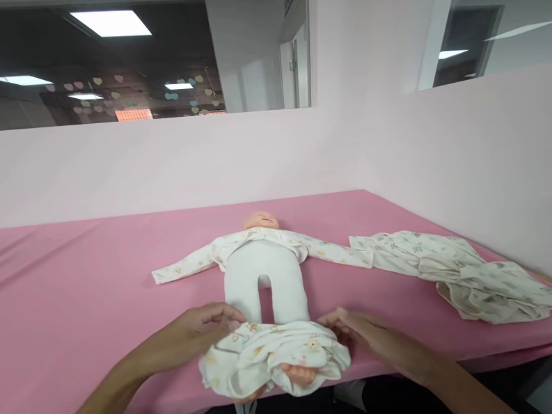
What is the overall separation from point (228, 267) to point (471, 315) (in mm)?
424

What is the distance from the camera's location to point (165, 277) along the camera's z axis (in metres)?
0.519

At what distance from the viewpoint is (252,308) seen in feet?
1.215

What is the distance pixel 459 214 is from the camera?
1101mm

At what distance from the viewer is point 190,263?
534mm

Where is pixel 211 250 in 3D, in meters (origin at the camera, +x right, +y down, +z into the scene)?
(-0.157, 0.137, 0.536)

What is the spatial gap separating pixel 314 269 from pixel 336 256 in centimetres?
6.9

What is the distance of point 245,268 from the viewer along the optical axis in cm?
45.4

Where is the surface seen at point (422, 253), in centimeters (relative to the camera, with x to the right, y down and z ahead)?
(32.9, 13.8, 53.9)

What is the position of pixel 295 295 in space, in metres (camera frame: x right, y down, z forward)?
(0.032, 0.200, 0.395)

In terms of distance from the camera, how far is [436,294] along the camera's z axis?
0.452m

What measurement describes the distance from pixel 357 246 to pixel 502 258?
11.82 inches

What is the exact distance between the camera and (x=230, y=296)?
391mm

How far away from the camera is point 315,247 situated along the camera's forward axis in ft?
1.840

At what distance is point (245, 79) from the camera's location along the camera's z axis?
183.7 cm

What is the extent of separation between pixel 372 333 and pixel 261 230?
0.294 metres

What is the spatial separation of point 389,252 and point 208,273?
1.442 ft
